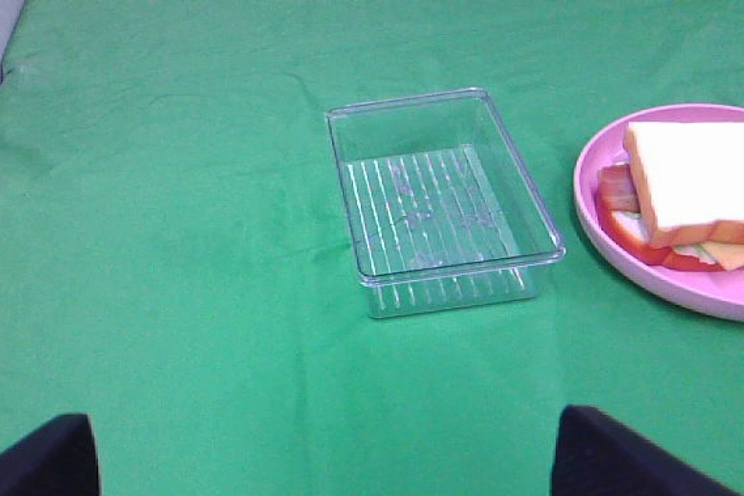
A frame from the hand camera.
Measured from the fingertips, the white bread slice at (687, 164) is 43 cm away.
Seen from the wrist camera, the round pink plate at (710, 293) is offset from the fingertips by 25 cm right.
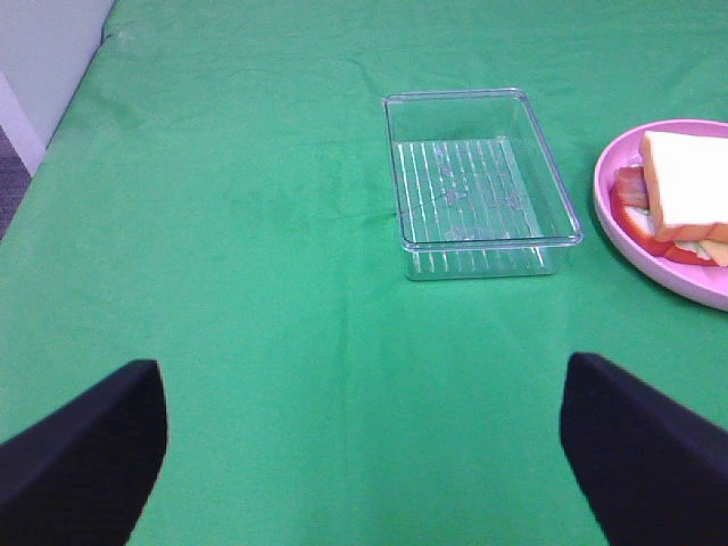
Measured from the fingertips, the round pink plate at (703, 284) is 38 cm away.
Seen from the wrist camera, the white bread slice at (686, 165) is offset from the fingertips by 27 cm right.
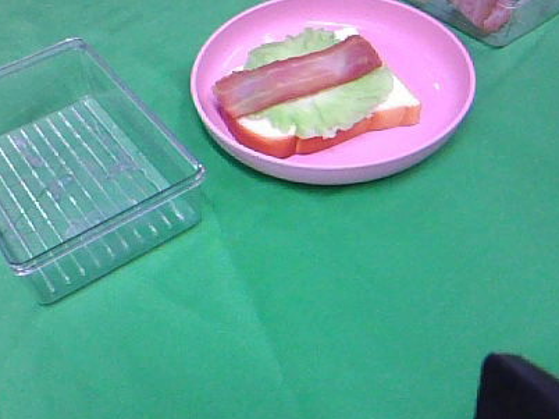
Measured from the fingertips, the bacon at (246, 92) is 41 cm away.
